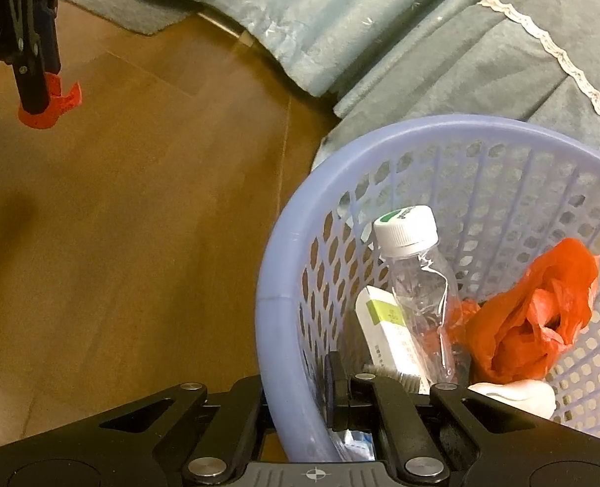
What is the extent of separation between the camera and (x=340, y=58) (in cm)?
59.2

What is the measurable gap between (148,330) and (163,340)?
0.013 meters

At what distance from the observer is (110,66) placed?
0.371 metres

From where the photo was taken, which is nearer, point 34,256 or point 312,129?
point 34,256

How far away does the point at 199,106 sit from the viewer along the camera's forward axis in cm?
43.6

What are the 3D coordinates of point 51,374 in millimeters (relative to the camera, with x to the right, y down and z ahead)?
(-154, 77, 173)

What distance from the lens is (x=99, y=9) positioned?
431 millimetres

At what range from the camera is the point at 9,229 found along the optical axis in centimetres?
19.9

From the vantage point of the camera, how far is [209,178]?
366 mm

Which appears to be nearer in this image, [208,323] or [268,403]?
[268,403]

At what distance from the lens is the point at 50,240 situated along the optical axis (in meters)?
0.219

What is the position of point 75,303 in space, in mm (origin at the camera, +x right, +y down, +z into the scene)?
(-153, 38, 209)

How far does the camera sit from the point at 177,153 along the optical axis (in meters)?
0.357

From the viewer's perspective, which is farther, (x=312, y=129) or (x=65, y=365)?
(x=312, y=129)

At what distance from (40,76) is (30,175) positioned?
10.7 centimetres

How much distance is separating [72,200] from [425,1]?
0.616 meters

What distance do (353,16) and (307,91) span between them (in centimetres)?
17.1
